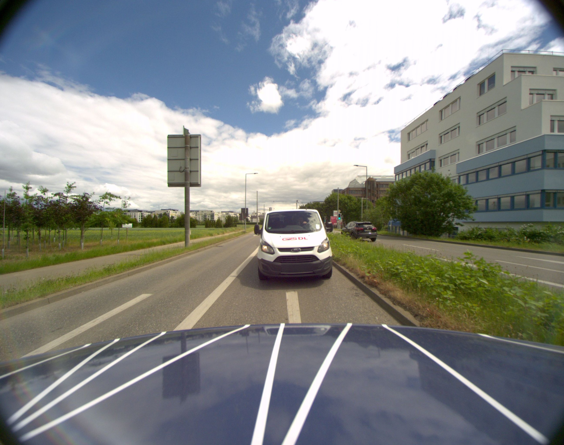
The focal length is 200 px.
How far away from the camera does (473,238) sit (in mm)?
18190

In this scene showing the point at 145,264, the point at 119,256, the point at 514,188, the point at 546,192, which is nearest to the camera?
the point at 145,264

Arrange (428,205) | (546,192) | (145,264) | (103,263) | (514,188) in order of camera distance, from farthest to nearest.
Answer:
(514,188)
(546,192)
(428,205)
(103,263)
(145,264)

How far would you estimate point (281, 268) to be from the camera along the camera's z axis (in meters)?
4.63

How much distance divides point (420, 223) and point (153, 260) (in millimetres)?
19389

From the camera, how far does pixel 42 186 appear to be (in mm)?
19161

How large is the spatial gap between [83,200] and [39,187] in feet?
23.6

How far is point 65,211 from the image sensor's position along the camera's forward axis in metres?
16.6

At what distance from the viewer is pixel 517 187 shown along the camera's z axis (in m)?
20.1

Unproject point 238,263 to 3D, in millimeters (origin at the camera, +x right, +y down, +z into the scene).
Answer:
(-1929, 1652, 8483)

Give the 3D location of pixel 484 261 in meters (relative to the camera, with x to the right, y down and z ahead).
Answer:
(8.03, 1.47, 7.88)

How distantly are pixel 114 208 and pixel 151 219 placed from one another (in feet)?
194

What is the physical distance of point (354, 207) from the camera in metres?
68.9

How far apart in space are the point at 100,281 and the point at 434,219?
824 inches

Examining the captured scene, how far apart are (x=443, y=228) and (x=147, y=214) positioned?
8287 centimetres

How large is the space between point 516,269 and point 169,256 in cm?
1316

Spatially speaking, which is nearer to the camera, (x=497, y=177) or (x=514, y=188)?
(x=514, y=188)

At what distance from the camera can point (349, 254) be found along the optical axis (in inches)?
267

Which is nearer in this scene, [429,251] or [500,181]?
[429,251]

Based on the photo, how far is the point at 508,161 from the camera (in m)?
21.0

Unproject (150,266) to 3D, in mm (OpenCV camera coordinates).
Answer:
(-4940, 1562, 7353)

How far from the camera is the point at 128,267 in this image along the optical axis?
22.6 feet
